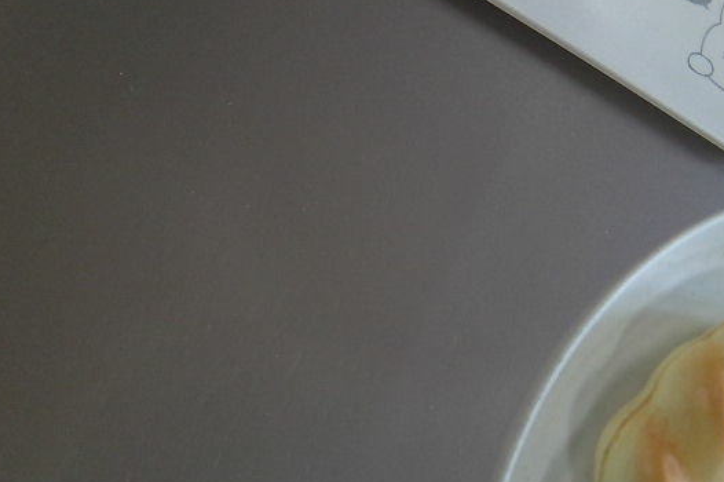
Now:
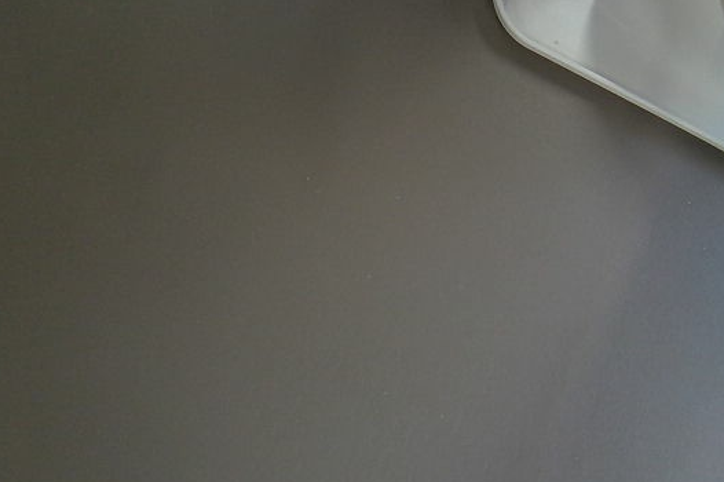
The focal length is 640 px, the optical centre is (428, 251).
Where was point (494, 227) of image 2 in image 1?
[344, 146]
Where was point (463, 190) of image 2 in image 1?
[308, 101]
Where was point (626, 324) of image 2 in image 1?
[494, 264]
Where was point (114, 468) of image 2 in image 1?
out of view
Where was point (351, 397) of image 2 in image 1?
[163, 330]
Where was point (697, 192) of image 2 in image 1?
[582, 123]
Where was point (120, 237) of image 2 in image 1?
out of view
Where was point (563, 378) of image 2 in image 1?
[418, 320]
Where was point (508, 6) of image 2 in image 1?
out of view
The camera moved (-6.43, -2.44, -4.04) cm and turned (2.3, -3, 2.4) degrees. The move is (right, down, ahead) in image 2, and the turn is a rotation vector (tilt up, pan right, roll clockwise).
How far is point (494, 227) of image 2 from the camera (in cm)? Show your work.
In image 1: (344, 146)
Lens distortion: small
With the camera's turn undone = (344, 146) rotated by (-2.3, 3, -2.4) degrees = (375, 176)
Parallax in x = 375 - 494 = -119 px
Pixels from centre = 375 - 428 = -53 px
Depth = (focal length · move right - pixels from centre · move ahead) / parallax = (640 · (-6.43) - (-53) · (-4.04)) / (-119) = (-4115.2 - 214.12) / (-119) = -4329.32 / (-119) = 36.4 cm
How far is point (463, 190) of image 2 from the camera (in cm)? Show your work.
In image 1: (308, 101)
Lens distortion: small
With the camera's turn undone = (308, 101) rotated by (-2.3, 3, -2.4) degrees = (338, 133)
Parallax in x = 338 - 463 = -125 px
Pixels from centre = 338 - 428 = -90 px
Depth = (focal length · move right - pixels from centre · move ahead) / parallax = (640 · (-6.43) - (-90) · (-4.04)) / (-125) = (-4115.2 - 363.6) / (-125) = -4478.8 / (-125) = 35.8 cm
